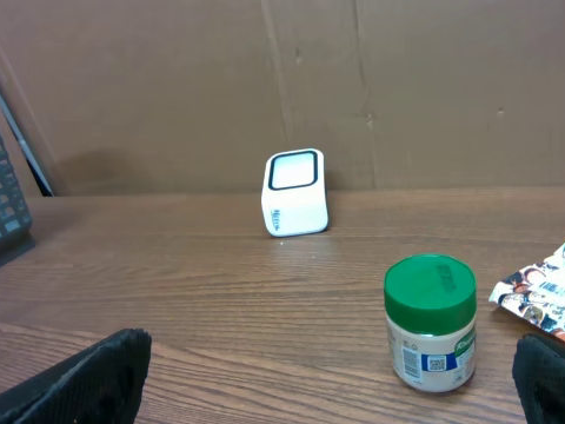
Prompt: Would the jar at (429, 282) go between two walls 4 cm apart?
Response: no

